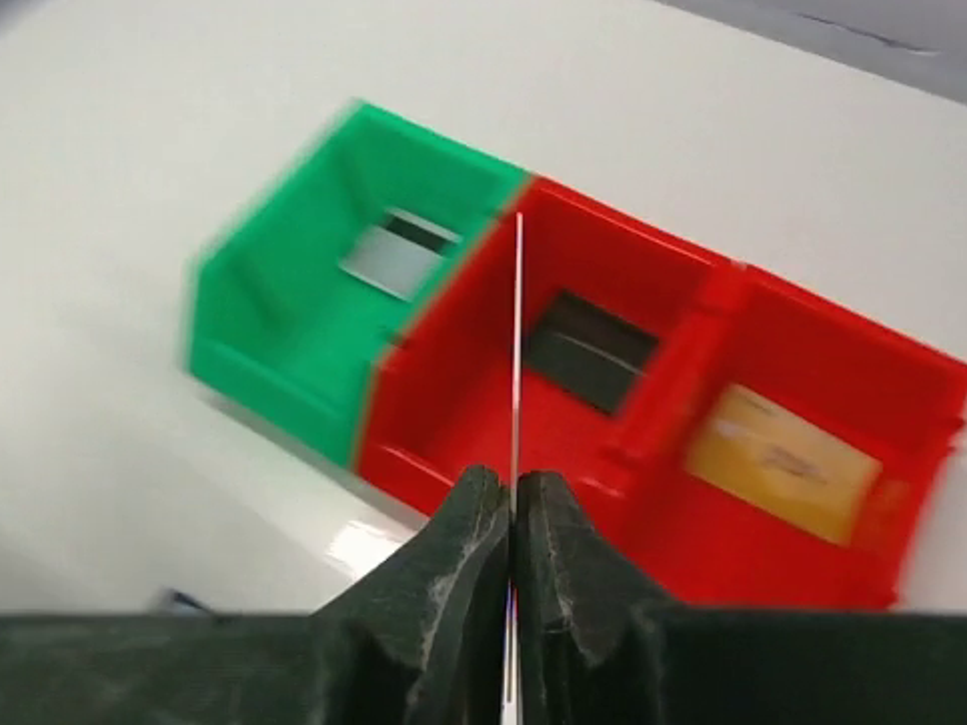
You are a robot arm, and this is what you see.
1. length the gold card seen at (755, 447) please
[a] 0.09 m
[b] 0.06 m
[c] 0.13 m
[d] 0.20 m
[a]
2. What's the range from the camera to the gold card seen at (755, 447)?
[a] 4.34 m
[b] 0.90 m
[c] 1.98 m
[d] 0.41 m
[d]
